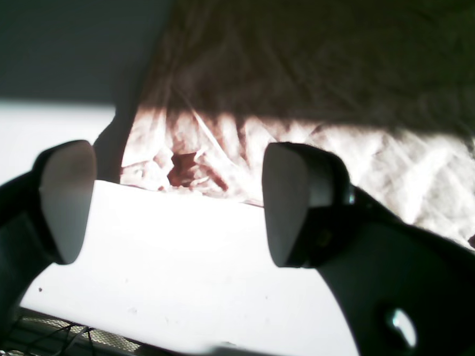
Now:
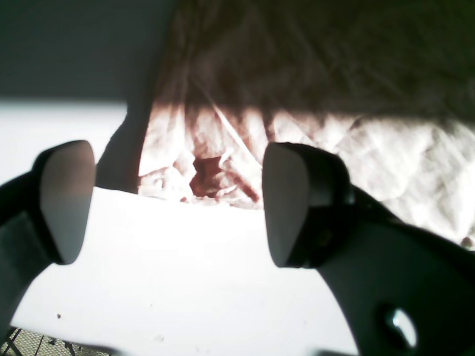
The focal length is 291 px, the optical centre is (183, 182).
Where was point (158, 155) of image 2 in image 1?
[139, 149]
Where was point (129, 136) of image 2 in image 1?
[116, 134]
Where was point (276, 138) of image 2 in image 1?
[246, 139]
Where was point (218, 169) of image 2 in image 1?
[193, 163]
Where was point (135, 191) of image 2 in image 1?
[117, 179]
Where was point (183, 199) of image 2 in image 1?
[160, 188]
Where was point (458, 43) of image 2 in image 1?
[409, 65]
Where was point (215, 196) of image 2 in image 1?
[189, 185]
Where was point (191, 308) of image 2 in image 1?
[164, 282]
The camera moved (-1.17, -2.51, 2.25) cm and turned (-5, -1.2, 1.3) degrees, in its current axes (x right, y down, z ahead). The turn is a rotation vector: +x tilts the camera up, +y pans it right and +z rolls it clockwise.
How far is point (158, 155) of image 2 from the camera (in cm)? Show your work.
In image 1: (139, 149)
Lens distortion: small
Corrected for the turn = (139, 149) rotated by (5, 1.2, -1.3) degrees = (144, 124)
Parallax in y = 124 - 155 = -31 px
Pixels from centre = 124 - 182 = -58 px
Depth = (focal length * move down - pixels from centre * move ahead) / parallax = (291 * (-2.51) - (-58) * 2.25) / (-31) = (-730.41 - (-130.5)) / (-31) = -599.91 / (-31) = 19.4 cm
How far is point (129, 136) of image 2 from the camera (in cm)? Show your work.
In image 1: (116, 134)
Lens distortion: small
Corrected for the turn = (116, 134) rotated by (5, 1.2, -1.3) degrees = (120, 109)
Parallax in y = 109 - 136 = -27 px
Pixels from centre = 109 - 182 = -73 px
Depth = (focal length * move down - pixels from centre * move ahead) / parallax = (291 * (-2.51) - (-73) * 2.25) / (-27) = (-730.41 - (-164.25)) / (-27) = -566.16 / (-27) = 21.0 cm
